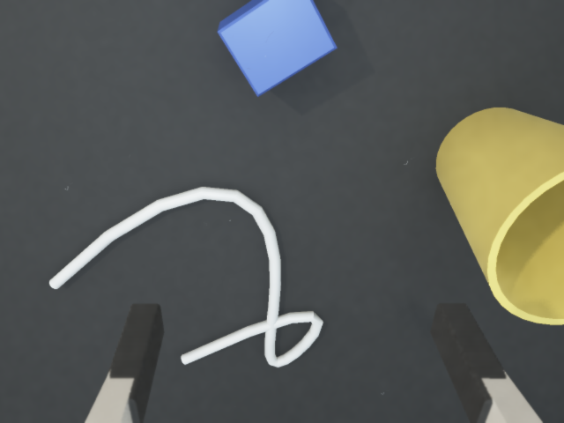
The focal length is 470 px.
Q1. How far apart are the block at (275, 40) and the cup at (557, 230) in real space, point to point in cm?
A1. 15.5

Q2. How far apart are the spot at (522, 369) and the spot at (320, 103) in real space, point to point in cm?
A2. 24.0

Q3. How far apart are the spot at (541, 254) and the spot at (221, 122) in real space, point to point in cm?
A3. 16.0

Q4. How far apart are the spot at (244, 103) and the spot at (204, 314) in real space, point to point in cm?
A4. 13.6

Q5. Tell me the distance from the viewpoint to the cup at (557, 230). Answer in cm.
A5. 22.4

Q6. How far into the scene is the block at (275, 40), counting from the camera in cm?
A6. 18.3

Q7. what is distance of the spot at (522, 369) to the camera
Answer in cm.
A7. 33.1

